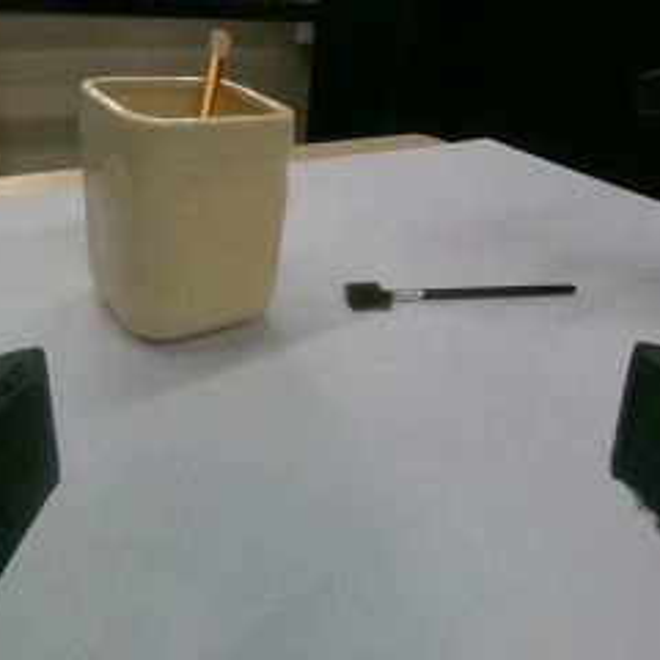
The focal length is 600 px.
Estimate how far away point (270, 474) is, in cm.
23.3
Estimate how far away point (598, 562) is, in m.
0.214
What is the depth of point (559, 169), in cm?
63.8
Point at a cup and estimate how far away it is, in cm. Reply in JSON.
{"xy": [182, 180], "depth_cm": 24.8}
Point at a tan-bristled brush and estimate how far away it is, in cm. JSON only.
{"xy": [221, 39], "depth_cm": 30.7}
